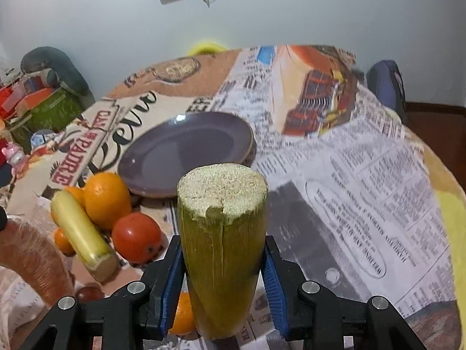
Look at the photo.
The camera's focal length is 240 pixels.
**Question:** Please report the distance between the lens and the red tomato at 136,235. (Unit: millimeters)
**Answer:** Somewhere near 201 mm.

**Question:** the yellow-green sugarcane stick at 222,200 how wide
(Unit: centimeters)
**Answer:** Looks like 3.3 cm.

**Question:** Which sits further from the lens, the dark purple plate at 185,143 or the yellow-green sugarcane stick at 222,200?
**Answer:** That's the dark purple plate.

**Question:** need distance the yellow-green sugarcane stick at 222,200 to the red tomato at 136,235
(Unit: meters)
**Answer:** They're about 0.145 m apart.

